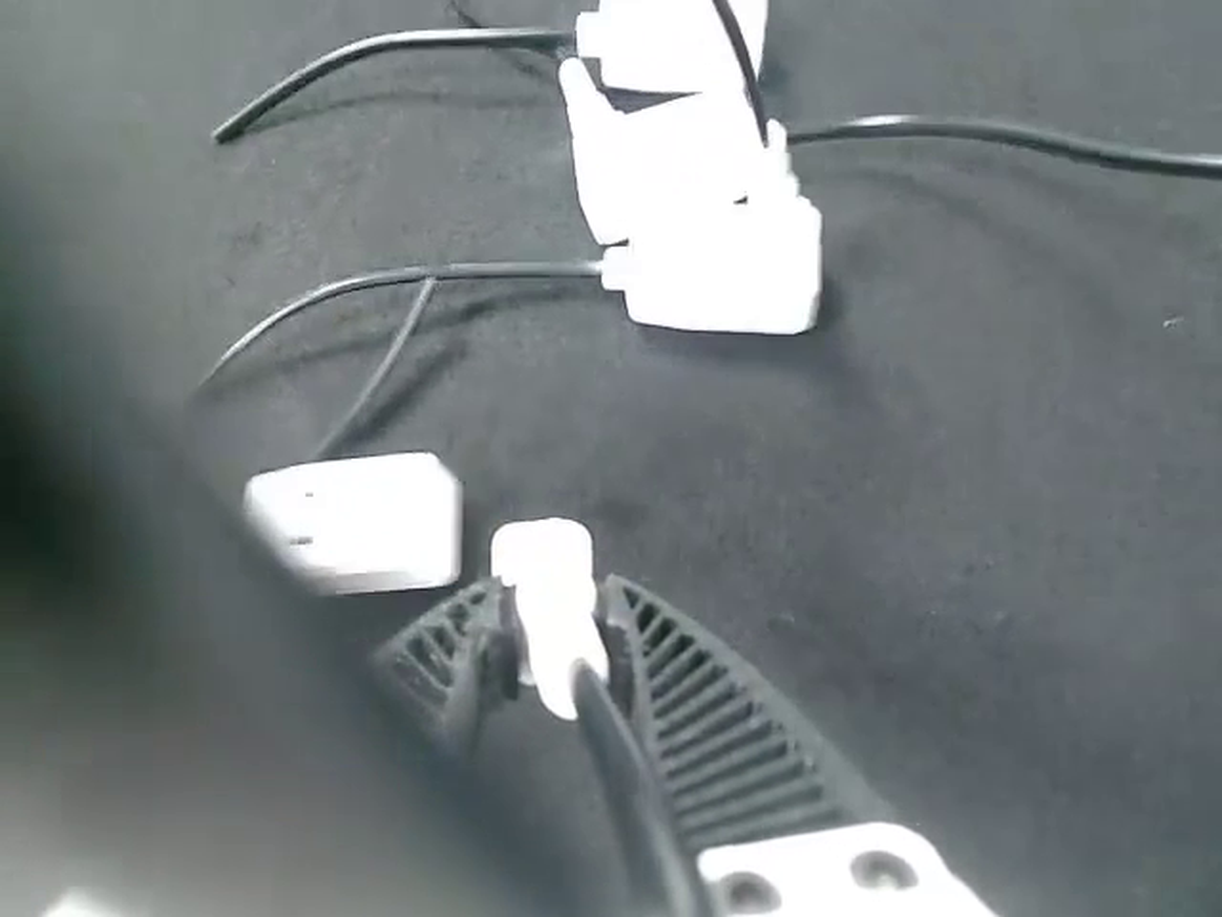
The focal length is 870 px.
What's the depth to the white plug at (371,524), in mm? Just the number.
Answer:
206
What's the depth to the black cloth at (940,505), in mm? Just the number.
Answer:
202
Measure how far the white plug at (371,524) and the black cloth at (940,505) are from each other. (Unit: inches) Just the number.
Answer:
5.2
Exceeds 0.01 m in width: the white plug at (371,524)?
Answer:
yes
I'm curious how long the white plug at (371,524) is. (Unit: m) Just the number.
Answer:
0.048
